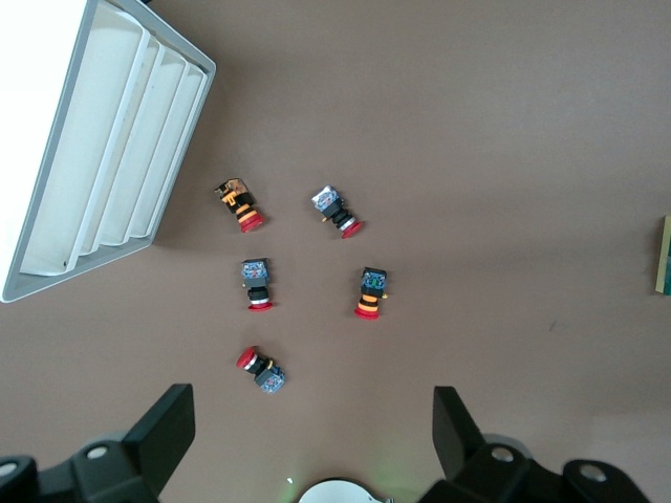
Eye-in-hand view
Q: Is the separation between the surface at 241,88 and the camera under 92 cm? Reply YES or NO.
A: YES
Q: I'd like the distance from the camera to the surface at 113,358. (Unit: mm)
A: It's about 672 mm away.
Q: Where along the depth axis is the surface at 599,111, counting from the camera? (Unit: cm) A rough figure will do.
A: About 58 cm.
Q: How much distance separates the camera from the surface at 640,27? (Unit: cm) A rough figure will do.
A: Its depth is about 56 cm.
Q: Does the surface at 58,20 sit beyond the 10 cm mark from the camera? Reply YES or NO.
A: YES
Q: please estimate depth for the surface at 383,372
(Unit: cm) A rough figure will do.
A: That's 67 cm.
